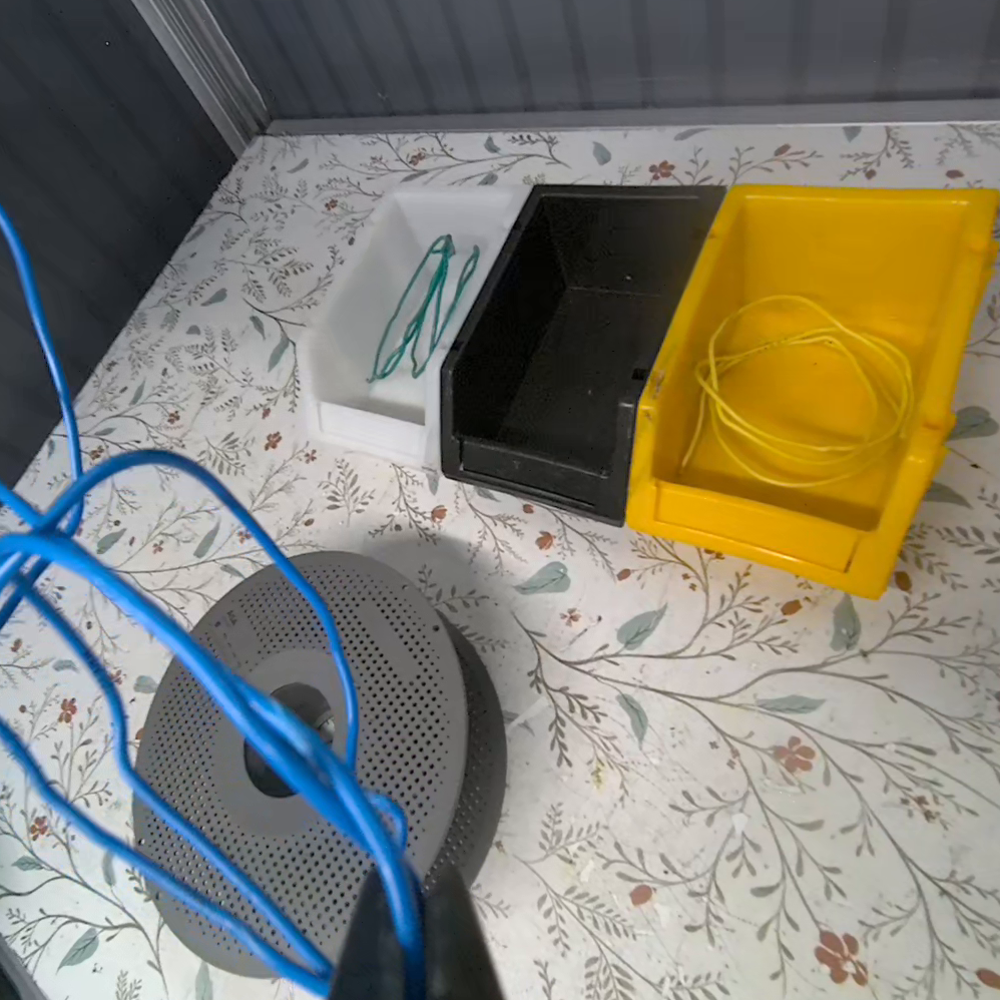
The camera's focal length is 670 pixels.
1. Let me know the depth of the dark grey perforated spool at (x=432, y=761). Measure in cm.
31.5 cm
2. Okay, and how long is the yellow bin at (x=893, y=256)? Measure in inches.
7.2 in
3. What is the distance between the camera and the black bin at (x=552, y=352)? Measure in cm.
46.9 cm
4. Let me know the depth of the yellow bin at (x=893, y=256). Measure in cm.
35.0 cm
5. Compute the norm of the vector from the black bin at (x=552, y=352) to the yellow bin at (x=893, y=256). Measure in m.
0.196 m
